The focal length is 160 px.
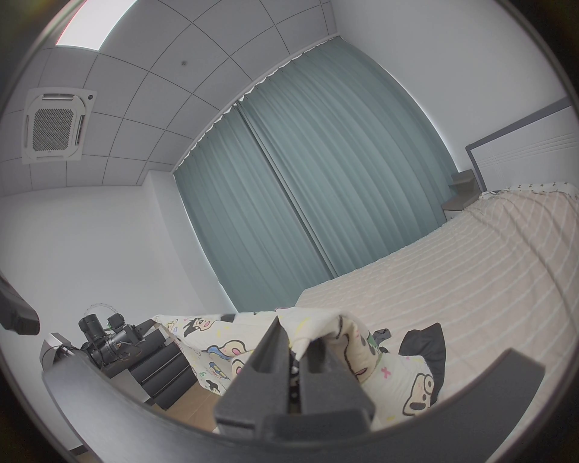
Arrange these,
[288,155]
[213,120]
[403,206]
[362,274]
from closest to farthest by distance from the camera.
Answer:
[362,274] < [403,206] < [288,155] < [213,120]

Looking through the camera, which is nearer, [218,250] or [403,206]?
[403,206]

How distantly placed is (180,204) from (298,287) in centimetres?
219.9

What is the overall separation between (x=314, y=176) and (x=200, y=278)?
1985 mm

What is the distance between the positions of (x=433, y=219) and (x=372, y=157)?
886mm

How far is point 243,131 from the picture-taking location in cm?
173.4

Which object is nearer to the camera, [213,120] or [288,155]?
[288,155]

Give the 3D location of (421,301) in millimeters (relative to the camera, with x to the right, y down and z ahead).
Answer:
(578, 305, 523)

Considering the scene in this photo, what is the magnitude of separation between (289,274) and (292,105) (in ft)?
6.486

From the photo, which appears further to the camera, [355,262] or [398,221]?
[355,262]

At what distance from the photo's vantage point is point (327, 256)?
1636 mm

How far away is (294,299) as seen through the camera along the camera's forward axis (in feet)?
6.128

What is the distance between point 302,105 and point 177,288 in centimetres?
290.1

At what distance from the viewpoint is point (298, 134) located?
153.2 centimetres

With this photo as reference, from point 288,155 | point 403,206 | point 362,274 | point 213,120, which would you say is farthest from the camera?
point 213,120

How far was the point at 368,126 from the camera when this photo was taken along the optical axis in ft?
4.230

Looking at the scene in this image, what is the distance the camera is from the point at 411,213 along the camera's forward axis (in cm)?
129.7

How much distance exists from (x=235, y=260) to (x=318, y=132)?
6.121 ft

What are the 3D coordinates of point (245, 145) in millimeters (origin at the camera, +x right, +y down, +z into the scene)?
(-541, -1063, 1751)

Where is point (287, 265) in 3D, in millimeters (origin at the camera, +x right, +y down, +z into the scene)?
(-16, 399, 1822)

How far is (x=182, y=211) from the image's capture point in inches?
85.51

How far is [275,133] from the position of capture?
1.609 metres

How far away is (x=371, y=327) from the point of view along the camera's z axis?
0.571 m
